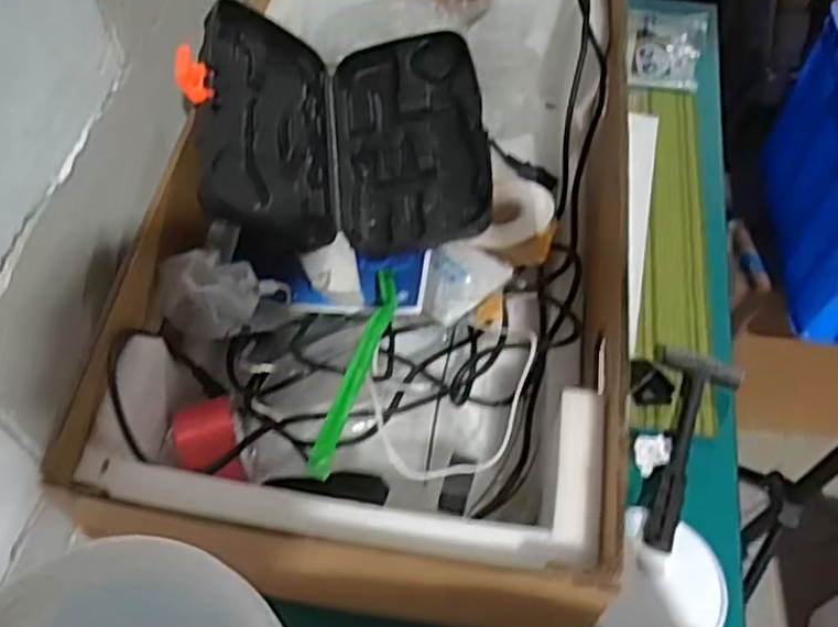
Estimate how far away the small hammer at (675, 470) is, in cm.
69.2
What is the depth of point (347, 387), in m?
0.58
